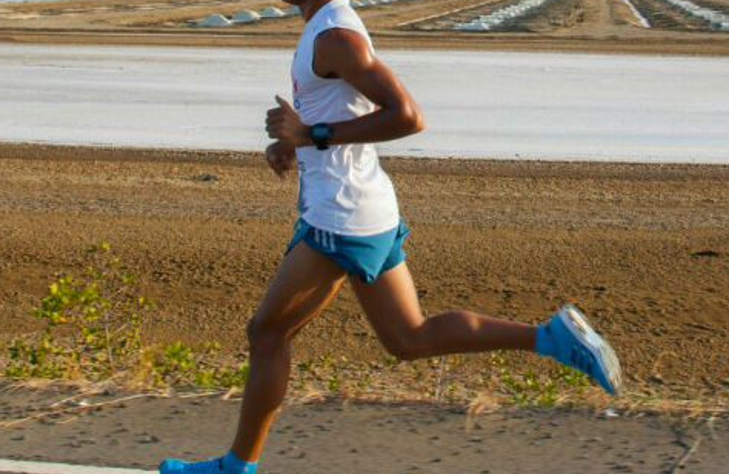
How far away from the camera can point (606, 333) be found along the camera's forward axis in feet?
25.5

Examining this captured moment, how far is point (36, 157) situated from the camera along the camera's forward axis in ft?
45.5

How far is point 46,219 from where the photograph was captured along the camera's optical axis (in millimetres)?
10478

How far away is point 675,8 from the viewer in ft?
194

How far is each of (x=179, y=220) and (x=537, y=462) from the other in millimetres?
6793

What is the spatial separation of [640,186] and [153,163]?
5606 mm

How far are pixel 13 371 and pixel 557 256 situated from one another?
508 centimetres

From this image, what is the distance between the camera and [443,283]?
8693 mm

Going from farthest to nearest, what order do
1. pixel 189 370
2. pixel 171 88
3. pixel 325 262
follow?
pixel 171 88
pixel 189 370
pixel 325 262

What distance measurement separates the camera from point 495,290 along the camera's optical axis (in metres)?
8.57

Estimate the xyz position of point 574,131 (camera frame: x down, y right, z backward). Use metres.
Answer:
(-1.55, 3.08, -16.83)

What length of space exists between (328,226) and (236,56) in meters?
25.5

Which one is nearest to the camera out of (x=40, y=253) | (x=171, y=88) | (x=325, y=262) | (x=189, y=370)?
(x=325, y=262)

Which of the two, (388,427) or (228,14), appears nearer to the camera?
(388,427)

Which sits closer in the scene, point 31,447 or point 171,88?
point 31,447

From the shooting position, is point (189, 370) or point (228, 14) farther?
point (228, 14)

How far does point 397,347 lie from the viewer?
12.6ft

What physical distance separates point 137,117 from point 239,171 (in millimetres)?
5128

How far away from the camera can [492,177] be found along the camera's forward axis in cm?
1301

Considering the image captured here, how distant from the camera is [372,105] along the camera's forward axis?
3628mm

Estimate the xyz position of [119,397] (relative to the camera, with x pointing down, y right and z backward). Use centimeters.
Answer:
(69, -105, -484)

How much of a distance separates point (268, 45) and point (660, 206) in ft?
72.3

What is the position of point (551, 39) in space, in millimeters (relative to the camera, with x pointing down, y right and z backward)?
(-6027, 5694, -34823)
